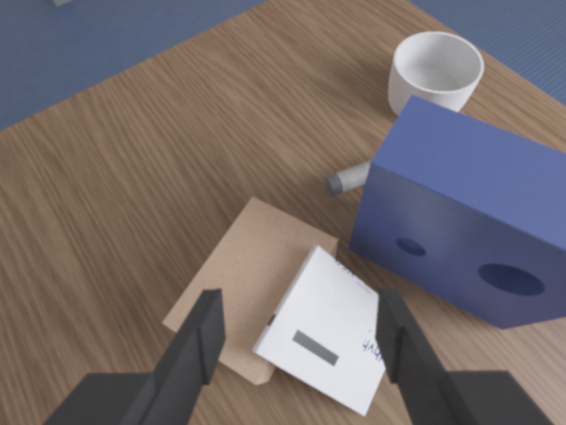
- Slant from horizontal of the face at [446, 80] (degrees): 2°
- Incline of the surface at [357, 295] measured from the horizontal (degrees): 37°
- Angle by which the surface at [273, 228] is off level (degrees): 0°
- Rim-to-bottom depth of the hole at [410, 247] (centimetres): 0.5 cm
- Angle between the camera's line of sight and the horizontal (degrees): 62°
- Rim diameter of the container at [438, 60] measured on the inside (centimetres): 7.0 cm
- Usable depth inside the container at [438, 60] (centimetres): 3.2 cm
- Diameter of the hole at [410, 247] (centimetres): 1.8 cm
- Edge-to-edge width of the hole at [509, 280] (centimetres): 3.0 cm
